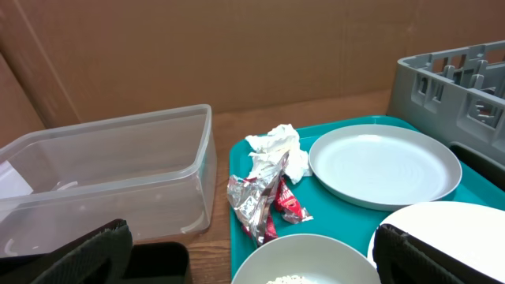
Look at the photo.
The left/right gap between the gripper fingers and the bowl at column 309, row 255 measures 2.0 inches right.
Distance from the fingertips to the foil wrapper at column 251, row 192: 7.8 inches.
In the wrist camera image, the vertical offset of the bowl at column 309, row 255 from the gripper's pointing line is 4.7 inches down.
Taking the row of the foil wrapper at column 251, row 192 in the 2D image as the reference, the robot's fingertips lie below it.
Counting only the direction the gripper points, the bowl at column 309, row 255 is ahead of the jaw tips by 3.5 inches.
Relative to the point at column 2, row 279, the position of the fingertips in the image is higher.
